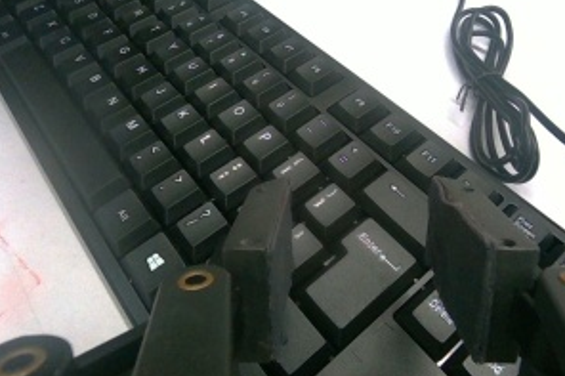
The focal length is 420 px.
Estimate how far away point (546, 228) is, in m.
0.138
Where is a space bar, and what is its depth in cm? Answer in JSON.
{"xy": [92, 170], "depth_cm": 15.9}
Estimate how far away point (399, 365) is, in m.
0.119
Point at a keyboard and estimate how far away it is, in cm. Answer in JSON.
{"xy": [180, 102], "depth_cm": 17.8}
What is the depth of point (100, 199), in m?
0.153
